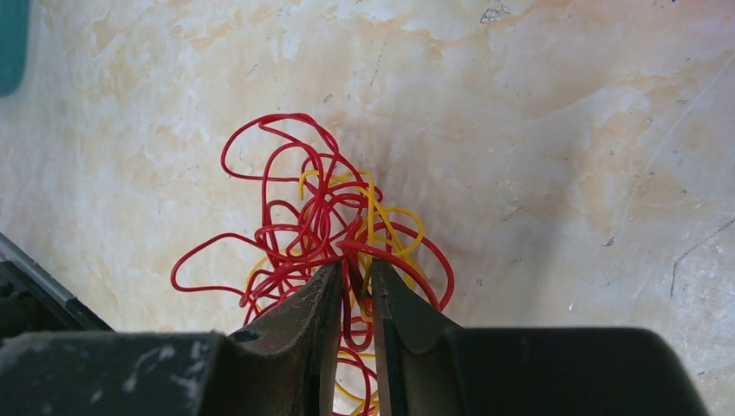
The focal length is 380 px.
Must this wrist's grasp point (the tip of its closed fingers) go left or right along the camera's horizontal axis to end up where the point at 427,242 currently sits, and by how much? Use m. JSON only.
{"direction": "right", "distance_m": 0.031}

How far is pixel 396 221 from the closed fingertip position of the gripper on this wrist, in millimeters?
38

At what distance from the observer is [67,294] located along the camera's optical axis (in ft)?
1.199

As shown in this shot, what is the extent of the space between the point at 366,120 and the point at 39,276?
42.0 cm

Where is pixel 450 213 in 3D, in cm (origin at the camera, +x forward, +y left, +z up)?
(16.5, -3.6, -0.1)

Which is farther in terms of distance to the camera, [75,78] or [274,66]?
[75,78]

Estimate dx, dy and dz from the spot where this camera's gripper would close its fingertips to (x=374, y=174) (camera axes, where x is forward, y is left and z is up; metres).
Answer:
(0.035, -0.007, 0.038)

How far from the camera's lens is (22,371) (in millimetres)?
31

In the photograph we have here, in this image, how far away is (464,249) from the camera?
162 mm

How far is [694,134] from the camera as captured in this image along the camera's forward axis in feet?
0.400

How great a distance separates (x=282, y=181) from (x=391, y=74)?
0.085 meters

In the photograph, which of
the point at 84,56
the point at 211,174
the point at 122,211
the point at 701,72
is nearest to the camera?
the point at 701,72

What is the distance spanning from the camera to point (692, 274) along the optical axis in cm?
12.3

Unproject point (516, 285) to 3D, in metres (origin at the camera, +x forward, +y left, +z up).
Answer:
(0.152, -0.060, -0.030)

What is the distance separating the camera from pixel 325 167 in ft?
0.644

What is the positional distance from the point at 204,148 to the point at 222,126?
0.074 feet

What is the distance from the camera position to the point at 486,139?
0.513ft

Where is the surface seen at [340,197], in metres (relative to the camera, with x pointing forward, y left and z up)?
(0.169, 0.012, 0.006)

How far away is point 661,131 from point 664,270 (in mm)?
48

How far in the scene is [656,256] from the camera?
0.128 metres

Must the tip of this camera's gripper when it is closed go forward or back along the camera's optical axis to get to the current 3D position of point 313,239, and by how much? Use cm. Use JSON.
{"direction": "forward", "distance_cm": 1.9}

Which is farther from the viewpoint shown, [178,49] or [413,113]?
[178,49]

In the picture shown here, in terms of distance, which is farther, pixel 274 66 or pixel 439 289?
pixel 274 66

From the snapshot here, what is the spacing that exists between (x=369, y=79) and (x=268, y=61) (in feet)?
0.237

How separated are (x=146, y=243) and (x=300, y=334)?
26.8 cm

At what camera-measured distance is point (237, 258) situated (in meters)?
0.237

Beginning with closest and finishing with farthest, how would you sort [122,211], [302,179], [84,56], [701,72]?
[701,72] < [302,179] < [122,211] < [84,56]
